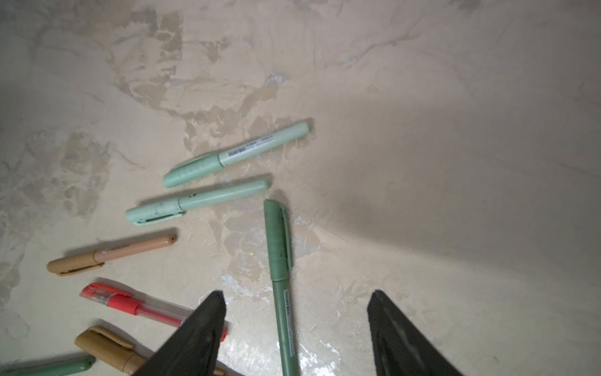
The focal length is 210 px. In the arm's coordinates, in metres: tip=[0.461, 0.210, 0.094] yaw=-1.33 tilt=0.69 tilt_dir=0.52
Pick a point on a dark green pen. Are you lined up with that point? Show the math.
Dark green pen: at (279, 293)
Spot straight below the gripper: (315, 272)
Offset right in the image ≈ -0.026 m
Offset up in the image ≈ -0.012 m
Image right, in the arm's axes = (cos(yaw), sin(yaw)) = (cos(-1.33), sin(-1.33)) = (0.238, -0.971)
Image up, in the arm's axes = (-sin(yaw), cos(yaw)) = (0.971, 0.238)
Move = offset right · image right + offset up · image up = -0.026 · (0.238, -0.971) + (-0.012) · (0.971, 0.238) = (-0.018, 0.022) m
Goal = tip + move = (0.461, 0.210) + (-0.018, 0.022) = (0.443, 0.232) m
Distance to move = √((-0.018)² + 0.022²) = 0.028 m
Lined up (within 0.02 m)? 0.028 ≥ 0.02, so no
